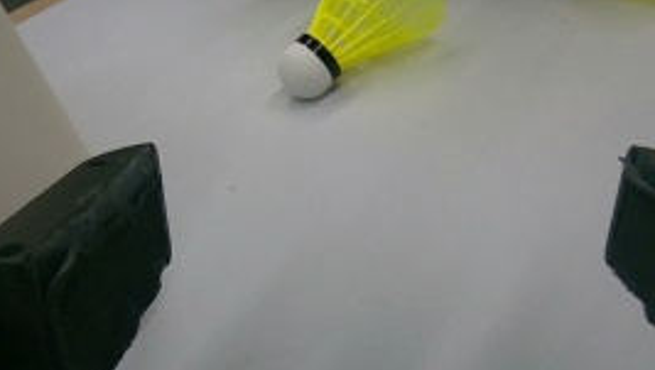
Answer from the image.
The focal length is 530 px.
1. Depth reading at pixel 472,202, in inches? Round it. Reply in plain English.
The distance between the lens and pixel 472,202 is 7 in.
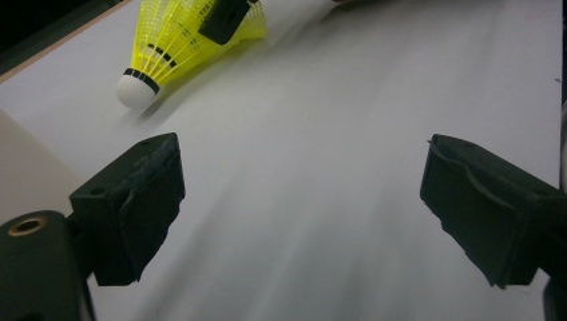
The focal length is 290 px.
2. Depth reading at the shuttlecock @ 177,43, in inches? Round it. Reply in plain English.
The distance between the lens and the shuttlecock @ 177,43 is 9 in.
